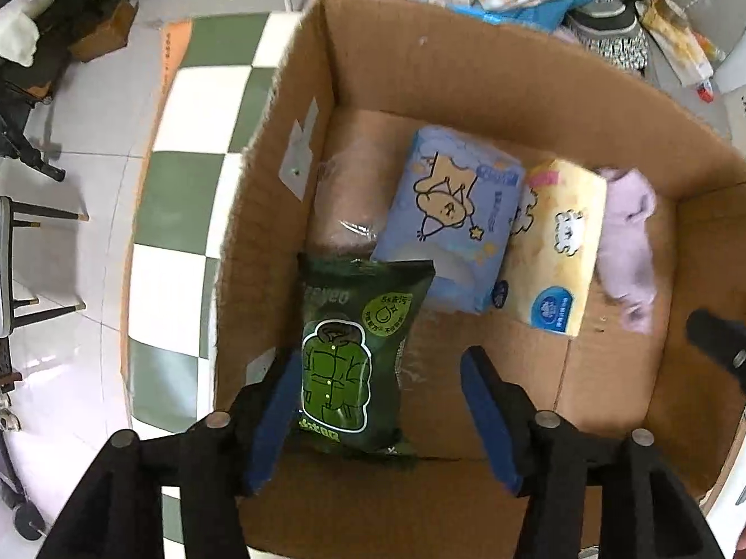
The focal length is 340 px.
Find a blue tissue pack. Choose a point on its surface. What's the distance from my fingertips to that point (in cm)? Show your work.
Where the fingertips would meet: pixel (378, 351), depth ~ 13.1 cm
Blue tissue pack: pixel (456, 201), depth ~ 18.2 cm
Forward = object depth - fingertip depth = 18.2 - 13.1 = 5.1 cm
Right of the fingertips ~ 4.2 cm
Down from the fingertips ~ -6.8 cm
Straight-line distance = sqrt(forward**2 + right**2 + down**2) = sqrt(5.1**2 + 4.2**2 + (-6.8)**2) = 9.5 cm
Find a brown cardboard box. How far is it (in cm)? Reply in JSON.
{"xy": [381, 67], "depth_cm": 16.4}
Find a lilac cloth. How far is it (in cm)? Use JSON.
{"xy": [623, 251], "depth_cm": 18.3}
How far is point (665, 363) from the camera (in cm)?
21.7
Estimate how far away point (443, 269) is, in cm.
17.8
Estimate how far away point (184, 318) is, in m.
0.214
